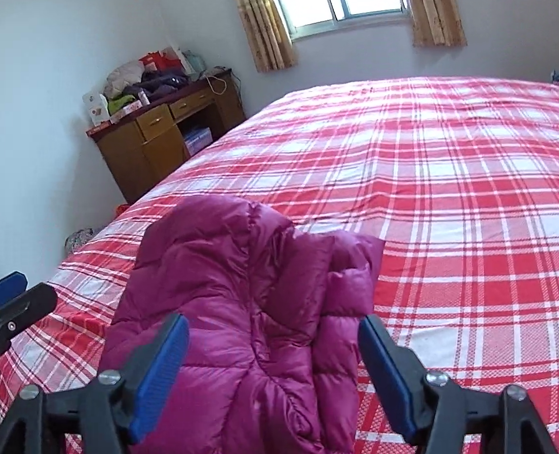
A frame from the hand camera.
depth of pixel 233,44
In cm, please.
From the viewpoint of this photo, pixel 233,44 is 223.5 centimetres away.
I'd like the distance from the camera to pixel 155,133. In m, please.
The camera is separated from pixel 155,133 by 1.803 metres.
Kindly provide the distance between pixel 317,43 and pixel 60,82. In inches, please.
distance from pixel 317,43 to pixel 60,82 is roughly 75.9 inches
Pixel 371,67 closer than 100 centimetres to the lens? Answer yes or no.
No
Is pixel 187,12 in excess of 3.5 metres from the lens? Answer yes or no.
No
